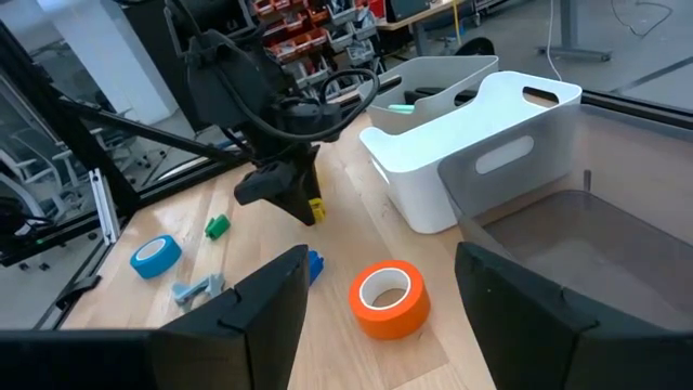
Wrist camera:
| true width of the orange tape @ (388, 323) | 5.8 cm |
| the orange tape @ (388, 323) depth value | 25.8 cm |
